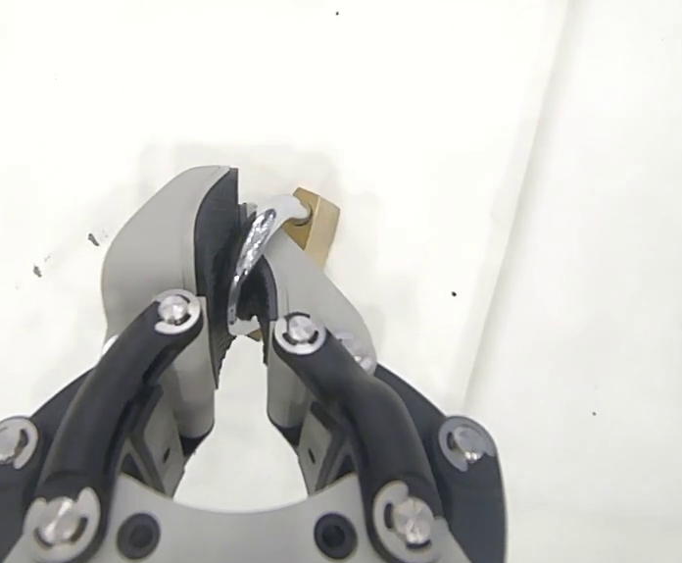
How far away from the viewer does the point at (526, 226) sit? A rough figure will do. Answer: ~173 mm
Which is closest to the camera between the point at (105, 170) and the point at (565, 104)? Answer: the point at (105, 170)
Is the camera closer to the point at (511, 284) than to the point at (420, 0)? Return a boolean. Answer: false
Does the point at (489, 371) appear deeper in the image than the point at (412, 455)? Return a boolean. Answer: true
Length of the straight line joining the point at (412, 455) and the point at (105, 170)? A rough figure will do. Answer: ~126 mm
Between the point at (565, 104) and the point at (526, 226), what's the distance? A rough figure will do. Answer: ~42 mm
